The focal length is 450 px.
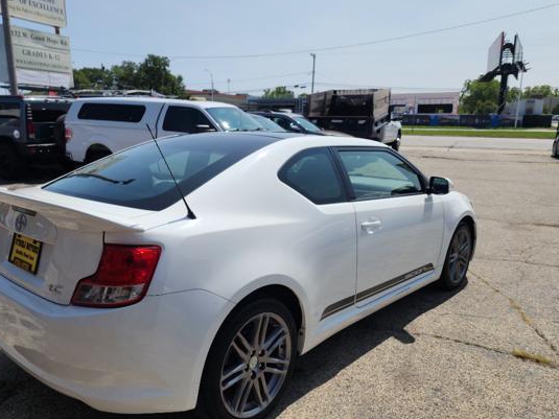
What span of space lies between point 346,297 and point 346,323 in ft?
0.62

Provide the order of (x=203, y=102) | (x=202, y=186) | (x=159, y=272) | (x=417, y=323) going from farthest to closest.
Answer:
(x=203, y=102), (x=417, y=323), (x=202, y=186), (x=159, y=272)

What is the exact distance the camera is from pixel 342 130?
17.5 meters

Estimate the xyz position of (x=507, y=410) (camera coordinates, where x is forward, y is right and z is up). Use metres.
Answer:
(2.76, 1.35, -1.19)

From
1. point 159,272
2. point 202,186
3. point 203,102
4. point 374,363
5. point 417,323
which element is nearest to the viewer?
point 159,272

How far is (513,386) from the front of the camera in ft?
9.87

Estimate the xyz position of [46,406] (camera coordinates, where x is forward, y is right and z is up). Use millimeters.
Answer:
(2560, -1350, -1144)

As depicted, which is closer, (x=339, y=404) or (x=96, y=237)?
(x=96, y=237)

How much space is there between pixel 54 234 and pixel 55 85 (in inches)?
1132

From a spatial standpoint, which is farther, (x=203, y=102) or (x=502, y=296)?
(x=203, y=102)

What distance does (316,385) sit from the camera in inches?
116

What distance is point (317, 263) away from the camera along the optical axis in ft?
8.95

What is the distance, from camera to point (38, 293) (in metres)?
2.15

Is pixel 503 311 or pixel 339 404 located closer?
pixel 339 404

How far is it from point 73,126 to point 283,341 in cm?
872

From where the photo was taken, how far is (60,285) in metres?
2.06

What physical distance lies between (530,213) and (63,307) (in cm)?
854

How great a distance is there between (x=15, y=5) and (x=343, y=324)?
2809 centimetres

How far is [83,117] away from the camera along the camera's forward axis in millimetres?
9675

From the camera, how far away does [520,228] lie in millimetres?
7401

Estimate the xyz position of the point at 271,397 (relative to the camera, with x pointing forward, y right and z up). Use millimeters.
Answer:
(2601, -50, -1081)

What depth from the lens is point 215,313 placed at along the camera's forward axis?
2.10 m

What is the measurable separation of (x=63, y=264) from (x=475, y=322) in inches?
132
